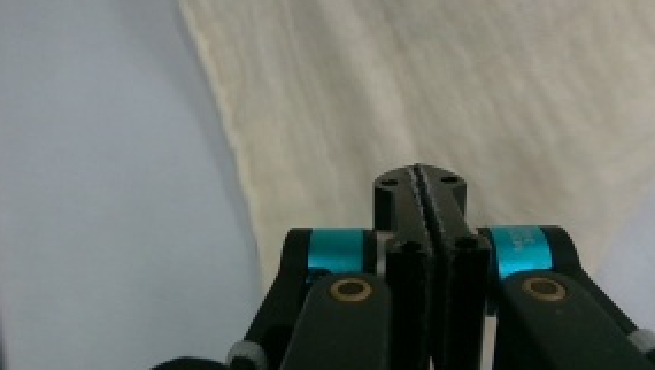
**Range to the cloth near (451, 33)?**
6.3 in.

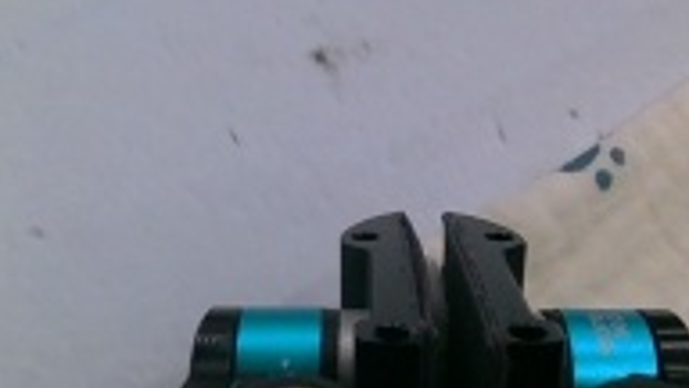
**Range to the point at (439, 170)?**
5.8 in.

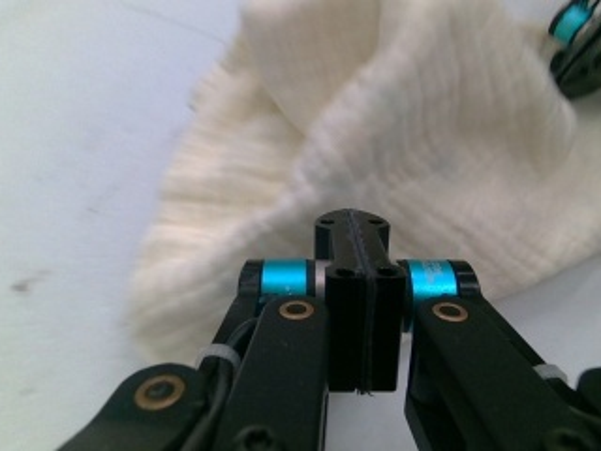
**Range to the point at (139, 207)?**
7.3 in.

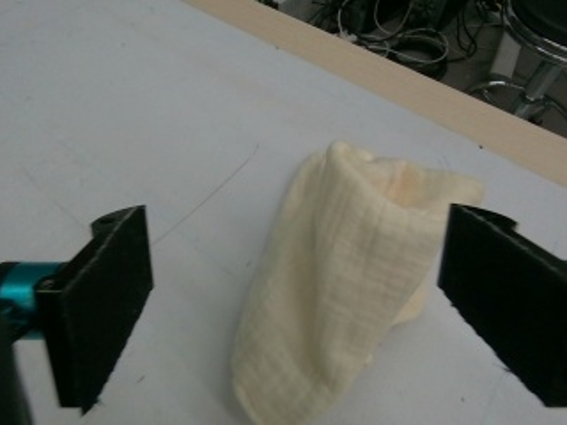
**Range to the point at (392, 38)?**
57.6 in.

